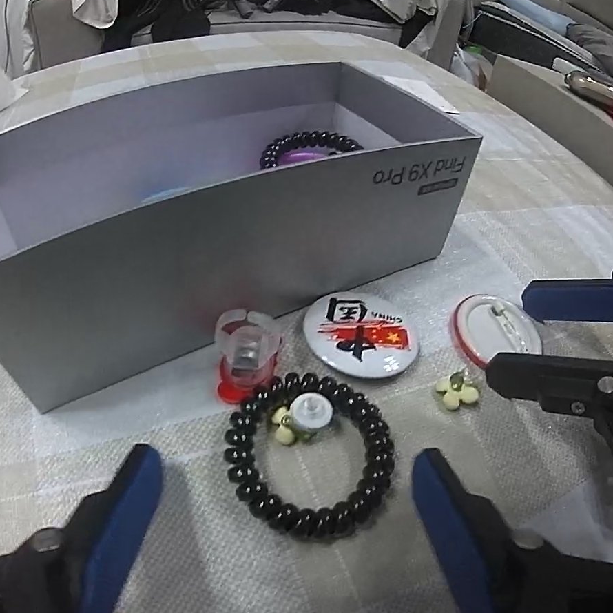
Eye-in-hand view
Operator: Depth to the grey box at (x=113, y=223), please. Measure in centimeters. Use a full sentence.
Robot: The grey box at (x=113, y=223) appears at a camera distance of 9.3 centimeters.
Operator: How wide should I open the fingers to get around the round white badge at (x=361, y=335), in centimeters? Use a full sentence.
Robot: A gripper closing on the round white badge at (x=361, y=335) needs an opening of about 4.1 centimeters.
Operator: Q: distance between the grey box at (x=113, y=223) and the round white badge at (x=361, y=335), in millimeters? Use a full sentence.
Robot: Taking depth into account, the grey box at (x=113, y=223) and the round white badge at (x=361, y=335) are 90 millimeters apart.
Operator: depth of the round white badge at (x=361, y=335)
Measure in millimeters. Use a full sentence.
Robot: From the viewpoint of this photo, the round white badge at (x=361, y=335) is 146 millimeters away.
